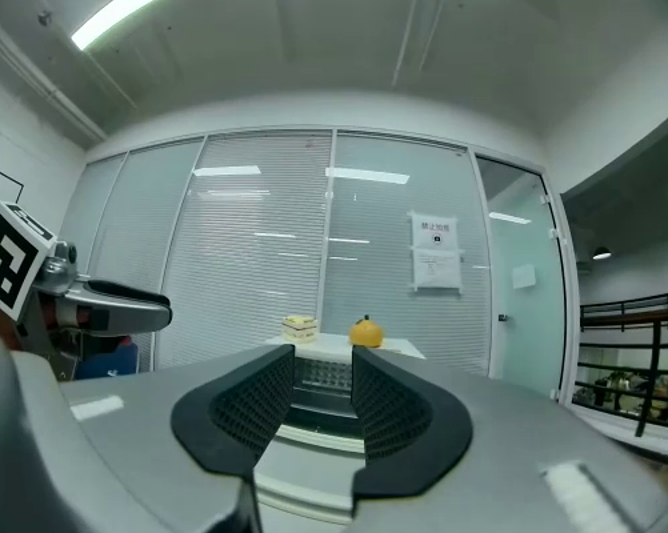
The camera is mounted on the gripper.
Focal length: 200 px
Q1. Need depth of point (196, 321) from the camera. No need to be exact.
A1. about 106 cm

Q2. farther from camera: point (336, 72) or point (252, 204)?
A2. point (336, 72)

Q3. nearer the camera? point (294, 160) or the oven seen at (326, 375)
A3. the oven seen at (326, 375)

